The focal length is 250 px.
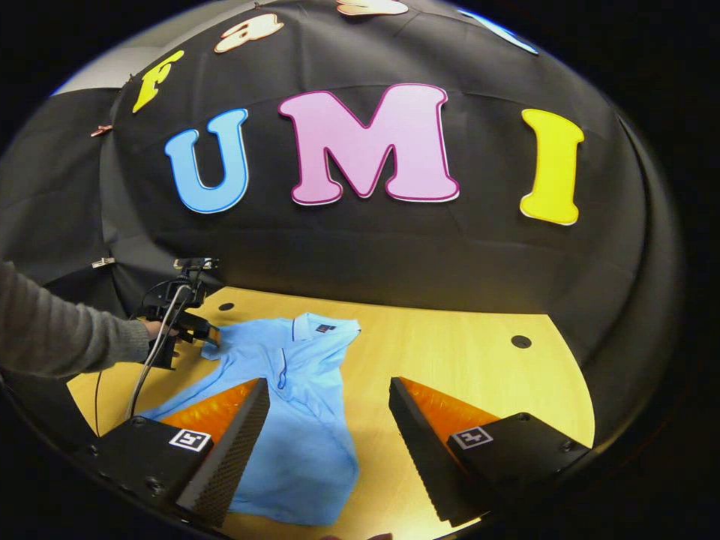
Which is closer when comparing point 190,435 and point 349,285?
point 190,435

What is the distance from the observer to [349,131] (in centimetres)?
41.8

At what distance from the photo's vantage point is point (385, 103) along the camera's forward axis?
371mm

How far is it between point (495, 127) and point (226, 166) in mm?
637

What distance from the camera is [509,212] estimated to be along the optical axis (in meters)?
0.434

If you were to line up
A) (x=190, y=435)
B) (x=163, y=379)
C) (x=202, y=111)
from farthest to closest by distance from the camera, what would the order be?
1. (x=202, y=111)
2. (x=163, y=379)
3. (x=190, y=435)

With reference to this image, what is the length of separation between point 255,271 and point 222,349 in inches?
12.62

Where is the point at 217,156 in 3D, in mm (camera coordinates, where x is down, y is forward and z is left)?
(-345, 480, 357)

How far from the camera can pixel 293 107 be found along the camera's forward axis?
39.6 centimetres

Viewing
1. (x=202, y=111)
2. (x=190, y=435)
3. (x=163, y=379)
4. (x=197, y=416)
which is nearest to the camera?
(x=190, y=435)

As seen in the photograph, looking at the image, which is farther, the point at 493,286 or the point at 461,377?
the point at 493,286

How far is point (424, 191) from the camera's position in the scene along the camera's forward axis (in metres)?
0.461

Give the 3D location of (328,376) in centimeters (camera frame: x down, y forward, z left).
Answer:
(21.7, 39.3, 5.2)

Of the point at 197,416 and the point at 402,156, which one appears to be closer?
the point at 197,416

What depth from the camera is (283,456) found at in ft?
0.729

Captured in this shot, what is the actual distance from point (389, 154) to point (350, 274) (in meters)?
0.346

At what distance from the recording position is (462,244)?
50.4cm

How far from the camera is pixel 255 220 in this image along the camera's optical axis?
0.588m

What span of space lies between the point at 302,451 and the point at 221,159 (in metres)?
0.722

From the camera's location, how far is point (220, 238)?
0.652 metres

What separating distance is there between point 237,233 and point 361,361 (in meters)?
0.519

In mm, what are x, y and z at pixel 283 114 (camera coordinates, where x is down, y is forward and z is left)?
(-394, 407, 152)

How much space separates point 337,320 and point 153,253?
757 mm
